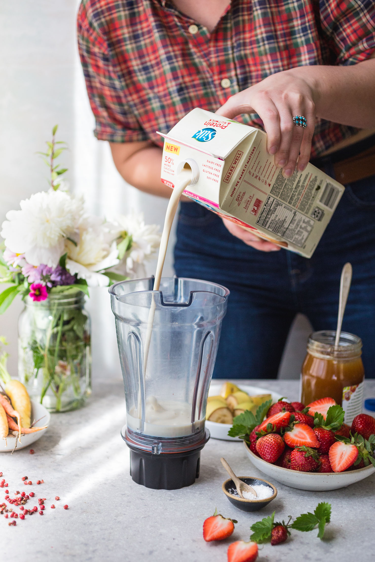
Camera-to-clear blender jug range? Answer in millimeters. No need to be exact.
around 925 mm

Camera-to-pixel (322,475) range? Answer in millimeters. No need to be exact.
around 889 mm

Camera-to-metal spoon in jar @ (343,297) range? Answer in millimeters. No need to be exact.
around 1071 mm

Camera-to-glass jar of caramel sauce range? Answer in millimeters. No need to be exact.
around 1030 mm

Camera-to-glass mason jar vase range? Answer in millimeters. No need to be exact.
around 1090 mm

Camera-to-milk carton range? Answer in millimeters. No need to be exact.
around 948 mm

